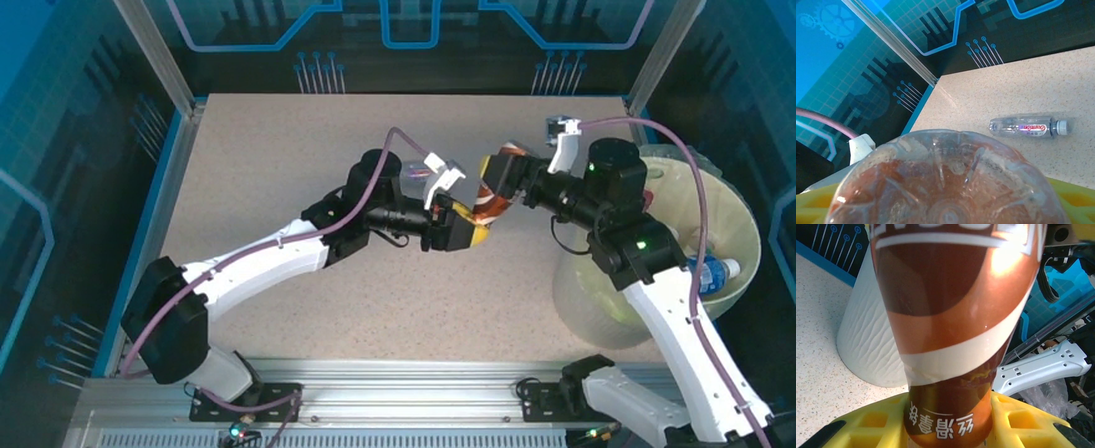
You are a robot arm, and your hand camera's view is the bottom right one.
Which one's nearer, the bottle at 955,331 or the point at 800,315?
The bottle at 955,331.
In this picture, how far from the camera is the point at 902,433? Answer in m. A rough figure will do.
~0.06 metres.
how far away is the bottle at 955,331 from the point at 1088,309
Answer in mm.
~653 millimetres.
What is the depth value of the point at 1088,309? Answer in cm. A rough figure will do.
~54 centimetres.
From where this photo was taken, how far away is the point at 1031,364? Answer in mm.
~360 millimetres.
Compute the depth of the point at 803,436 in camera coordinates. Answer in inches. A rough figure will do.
~10 inches.
